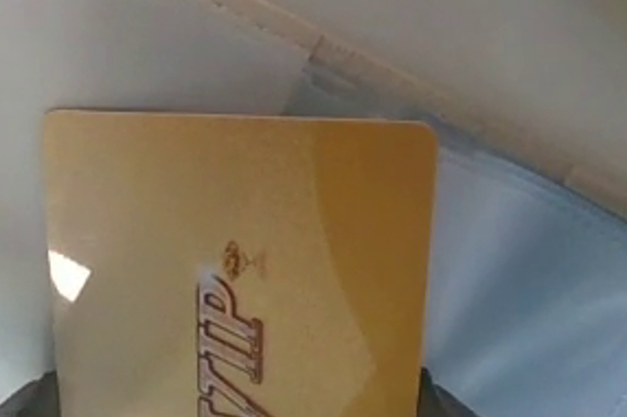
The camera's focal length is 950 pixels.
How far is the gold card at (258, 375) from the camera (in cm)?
13.8
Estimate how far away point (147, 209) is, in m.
0.131
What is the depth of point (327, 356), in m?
0.134
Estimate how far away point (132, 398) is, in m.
0.141
